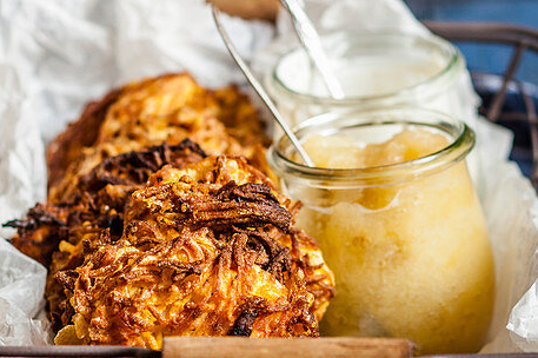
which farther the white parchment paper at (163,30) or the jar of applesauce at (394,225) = white parchment paper
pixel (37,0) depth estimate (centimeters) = 70.9
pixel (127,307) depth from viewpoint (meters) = 0.537
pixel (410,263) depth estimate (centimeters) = 59.0
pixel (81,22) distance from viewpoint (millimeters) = 714
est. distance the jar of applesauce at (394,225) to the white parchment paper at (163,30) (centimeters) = 16.3
